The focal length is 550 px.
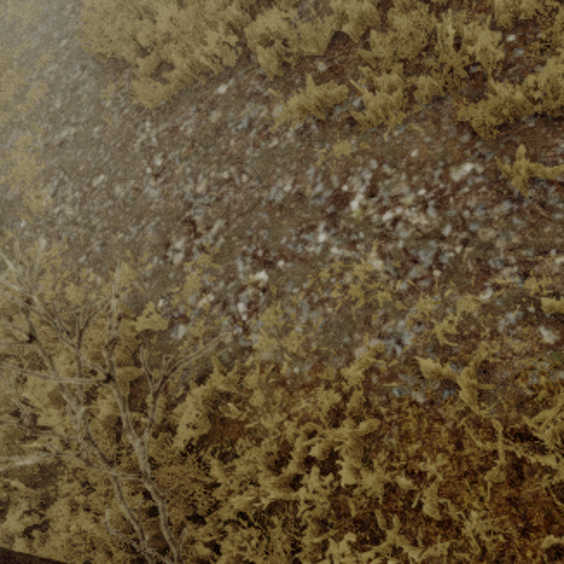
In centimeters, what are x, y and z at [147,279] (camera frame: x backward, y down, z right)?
(-649, -5, -159)

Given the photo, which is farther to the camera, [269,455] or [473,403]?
[269,455]

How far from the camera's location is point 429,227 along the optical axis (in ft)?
16.8

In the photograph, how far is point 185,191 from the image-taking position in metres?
6.78

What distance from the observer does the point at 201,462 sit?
4.98 metres

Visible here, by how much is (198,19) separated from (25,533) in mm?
6633

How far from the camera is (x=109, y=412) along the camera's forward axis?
565 centimetres

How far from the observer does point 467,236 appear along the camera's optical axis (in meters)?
4.92

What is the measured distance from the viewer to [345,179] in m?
5.75

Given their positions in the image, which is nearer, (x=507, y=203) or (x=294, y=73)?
(x=507, y=203)

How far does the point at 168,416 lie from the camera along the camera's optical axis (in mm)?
5187

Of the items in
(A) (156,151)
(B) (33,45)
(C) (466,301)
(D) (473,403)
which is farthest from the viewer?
(B) (33,45)

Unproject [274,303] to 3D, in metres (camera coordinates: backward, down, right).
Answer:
(-5.57, 0.19, -0.09)

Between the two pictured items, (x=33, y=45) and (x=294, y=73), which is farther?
(x=33, y=45)

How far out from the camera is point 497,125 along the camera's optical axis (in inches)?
204

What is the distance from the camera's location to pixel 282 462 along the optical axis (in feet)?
16.1

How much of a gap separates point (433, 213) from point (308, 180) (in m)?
1.45

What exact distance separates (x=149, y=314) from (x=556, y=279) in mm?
4093

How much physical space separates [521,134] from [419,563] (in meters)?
3.65

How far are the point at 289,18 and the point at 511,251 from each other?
4500 mm

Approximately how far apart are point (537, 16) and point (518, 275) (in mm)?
2815

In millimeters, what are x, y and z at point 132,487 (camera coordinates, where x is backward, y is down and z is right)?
(-5067, 1803, -1347)

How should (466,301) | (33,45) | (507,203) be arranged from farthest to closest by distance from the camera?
(33,45) > (507,203) > (466,301)
